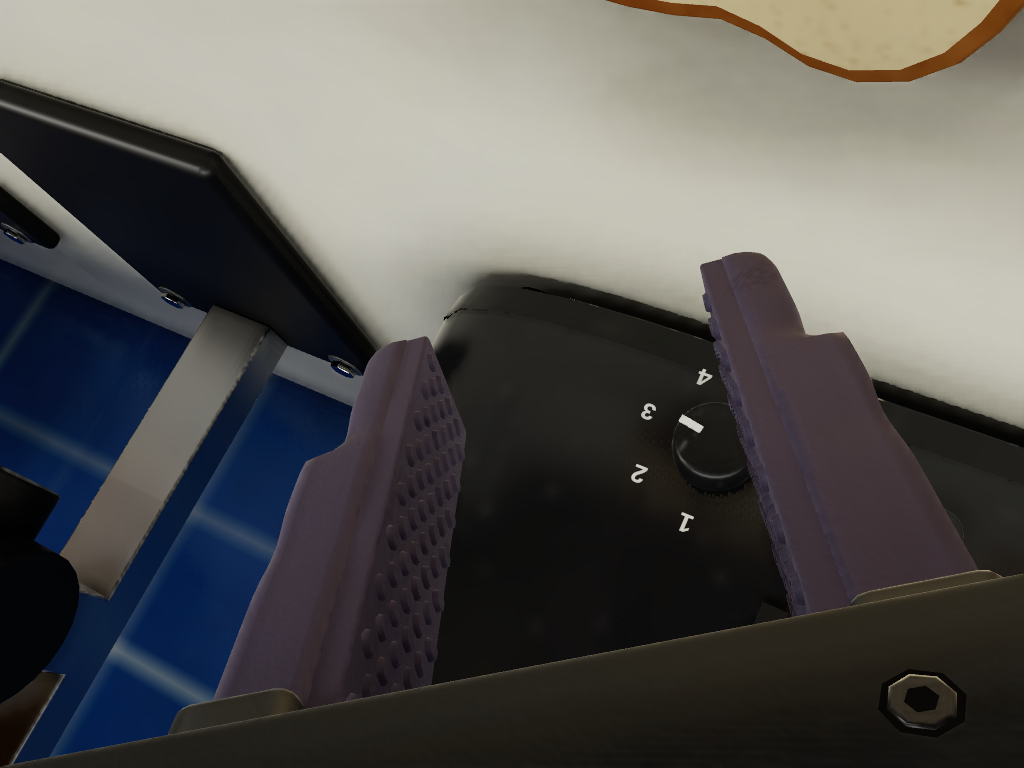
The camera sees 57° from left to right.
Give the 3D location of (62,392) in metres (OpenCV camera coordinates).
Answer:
(-0.350, 0.007, 0.742)

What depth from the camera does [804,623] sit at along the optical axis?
2.48 inches

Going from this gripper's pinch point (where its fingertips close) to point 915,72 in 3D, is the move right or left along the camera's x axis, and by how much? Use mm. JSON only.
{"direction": "right", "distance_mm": 50}

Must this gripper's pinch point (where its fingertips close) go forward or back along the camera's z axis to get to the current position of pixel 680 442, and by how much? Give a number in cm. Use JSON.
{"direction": "forward", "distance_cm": 10.8}

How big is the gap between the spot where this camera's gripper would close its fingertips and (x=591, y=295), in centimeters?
15.8

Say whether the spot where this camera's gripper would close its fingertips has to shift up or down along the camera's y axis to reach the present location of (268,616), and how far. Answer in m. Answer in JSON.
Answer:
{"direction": "down", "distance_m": 0.030}

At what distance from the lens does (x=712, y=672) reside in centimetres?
6.2

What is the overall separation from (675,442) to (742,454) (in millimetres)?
18

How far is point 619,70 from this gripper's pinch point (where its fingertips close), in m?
0.075

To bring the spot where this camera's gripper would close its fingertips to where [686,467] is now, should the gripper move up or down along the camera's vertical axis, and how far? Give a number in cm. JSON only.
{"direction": "down", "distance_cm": 2.8}

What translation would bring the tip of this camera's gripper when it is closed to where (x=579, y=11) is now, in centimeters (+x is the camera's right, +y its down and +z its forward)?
(0.3, -6.8, 3.3)

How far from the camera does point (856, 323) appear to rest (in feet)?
0.809

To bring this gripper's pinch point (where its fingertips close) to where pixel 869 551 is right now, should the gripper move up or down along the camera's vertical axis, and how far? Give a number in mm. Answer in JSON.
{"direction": "down", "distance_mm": 20}

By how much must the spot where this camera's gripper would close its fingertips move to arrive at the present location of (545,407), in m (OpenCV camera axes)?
(0.000, 0.012, 0.134)

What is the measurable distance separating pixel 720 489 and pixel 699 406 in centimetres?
2.3

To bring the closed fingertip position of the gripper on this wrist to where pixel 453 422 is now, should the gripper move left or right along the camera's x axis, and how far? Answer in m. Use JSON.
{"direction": "left", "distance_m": 0.020}

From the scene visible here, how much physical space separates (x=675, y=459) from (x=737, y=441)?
1.8 centimetres

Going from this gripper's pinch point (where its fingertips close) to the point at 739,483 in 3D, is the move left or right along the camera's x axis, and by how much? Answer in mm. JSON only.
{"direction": "right", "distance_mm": 52}

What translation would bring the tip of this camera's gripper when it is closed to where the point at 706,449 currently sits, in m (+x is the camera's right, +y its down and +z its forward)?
(0.042, 0.023, 0.105)

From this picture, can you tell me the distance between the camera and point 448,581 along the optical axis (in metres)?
0.274
